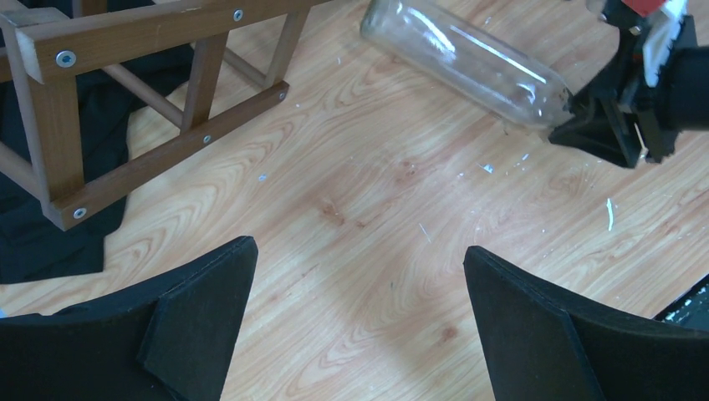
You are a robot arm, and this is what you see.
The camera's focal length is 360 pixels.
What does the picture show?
A black gripper holds a clear bottle above a light wood-look surface, near a brown slatted rack resting by a dark cloth.
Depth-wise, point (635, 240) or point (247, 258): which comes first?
Point (247, 258)
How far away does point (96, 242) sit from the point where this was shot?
13.9 inches
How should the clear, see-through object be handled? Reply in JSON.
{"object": "bottle", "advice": "Grip it firmly but gently around the body, move it slowly and avoid knocking it against anything hard."}
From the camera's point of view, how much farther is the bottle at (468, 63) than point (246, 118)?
2.1 inches
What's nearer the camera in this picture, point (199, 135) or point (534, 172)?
Point (199, 135)
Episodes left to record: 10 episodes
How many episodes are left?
10 episodes
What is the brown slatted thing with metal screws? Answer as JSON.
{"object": "wooden rack"}
